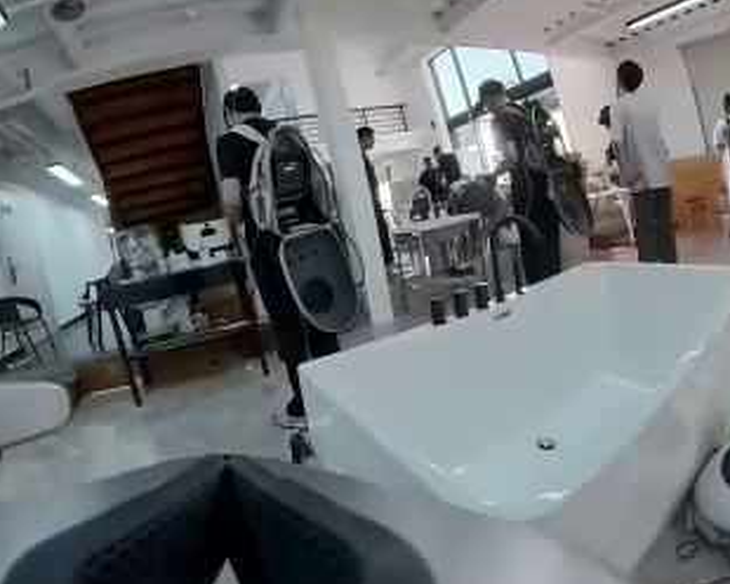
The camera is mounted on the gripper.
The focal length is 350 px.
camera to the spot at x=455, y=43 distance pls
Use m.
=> 3.61
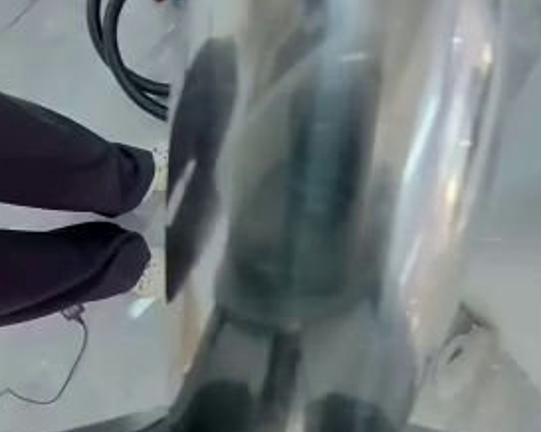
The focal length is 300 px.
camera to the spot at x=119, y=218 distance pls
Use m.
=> 0.69
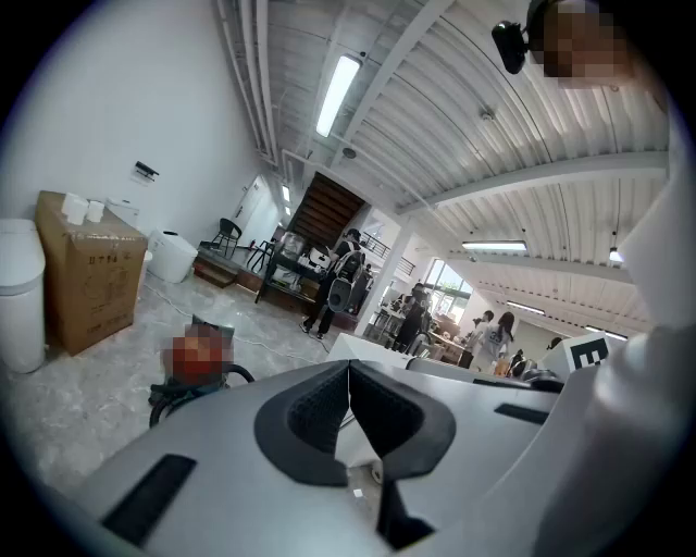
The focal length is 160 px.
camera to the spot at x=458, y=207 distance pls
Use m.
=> 2.30
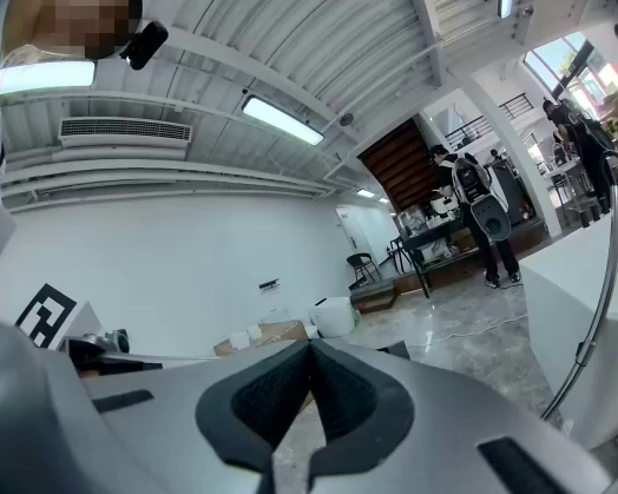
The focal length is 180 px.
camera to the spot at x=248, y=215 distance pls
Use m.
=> 2.56
